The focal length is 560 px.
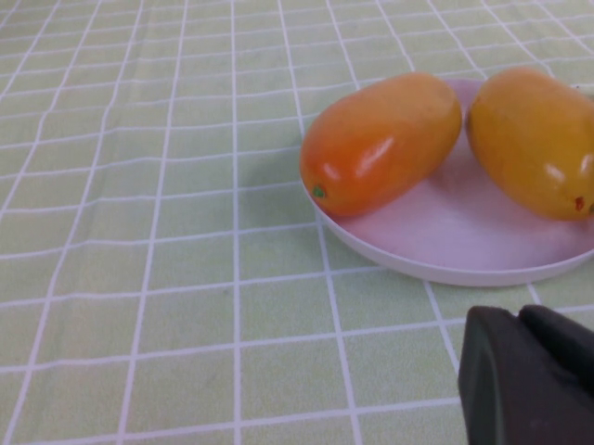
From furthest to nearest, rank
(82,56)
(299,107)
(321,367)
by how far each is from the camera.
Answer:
1. (82,56)
2. (299,107)
3. (321,367)

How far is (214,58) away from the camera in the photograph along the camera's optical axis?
19.46 inches

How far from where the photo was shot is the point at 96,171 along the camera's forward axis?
38.0 cm

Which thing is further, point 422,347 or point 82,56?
point 82,56

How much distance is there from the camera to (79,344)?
27.3 cm

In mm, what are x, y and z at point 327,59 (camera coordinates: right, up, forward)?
(29, 145, 478)

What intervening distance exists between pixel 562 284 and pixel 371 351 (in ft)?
0.336

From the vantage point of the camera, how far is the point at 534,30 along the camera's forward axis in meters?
0.488

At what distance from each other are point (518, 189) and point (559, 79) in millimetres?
180

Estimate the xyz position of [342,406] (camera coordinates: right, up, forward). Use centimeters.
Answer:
(2.0, -7.4, 23.7)

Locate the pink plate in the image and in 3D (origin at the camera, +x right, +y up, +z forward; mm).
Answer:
(446, 235), at (83, -3, 305)

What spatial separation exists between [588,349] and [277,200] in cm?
26.0

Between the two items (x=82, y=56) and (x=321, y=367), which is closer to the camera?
(x=321, y=367)

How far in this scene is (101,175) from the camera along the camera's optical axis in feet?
1.235

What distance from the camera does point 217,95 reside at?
1.462 ft

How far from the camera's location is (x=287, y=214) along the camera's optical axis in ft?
1.088

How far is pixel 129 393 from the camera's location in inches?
9.86

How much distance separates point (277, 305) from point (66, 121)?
25.5cm
